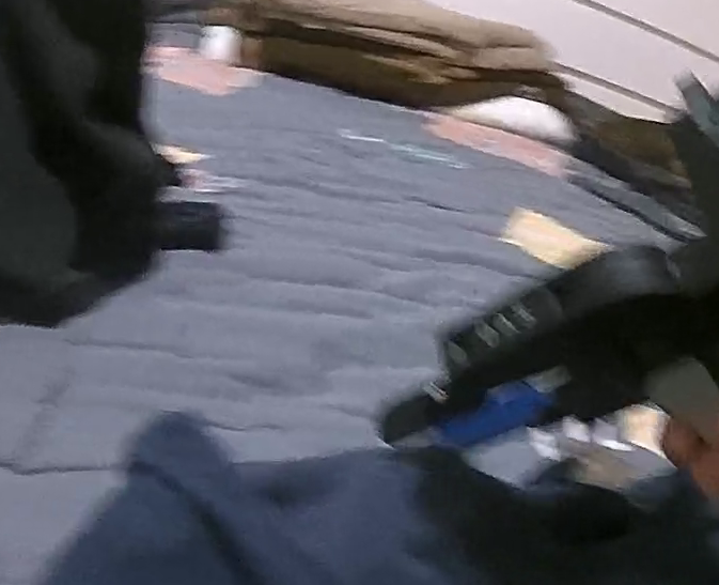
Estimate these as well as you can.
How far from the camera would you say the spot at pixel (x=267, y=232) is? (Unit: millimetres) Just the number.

657

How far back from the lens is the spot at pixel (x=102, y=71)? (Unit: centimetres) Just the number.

50

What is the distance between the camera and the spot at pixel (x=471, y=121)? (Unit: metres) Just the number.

1.45

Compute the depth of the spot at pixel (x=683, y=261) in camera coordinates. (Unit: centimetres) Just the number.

25

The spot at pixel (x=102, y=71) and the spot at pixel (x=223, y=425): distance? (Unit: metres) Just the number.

0.26

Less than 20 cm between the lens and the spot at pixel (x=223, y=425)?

no

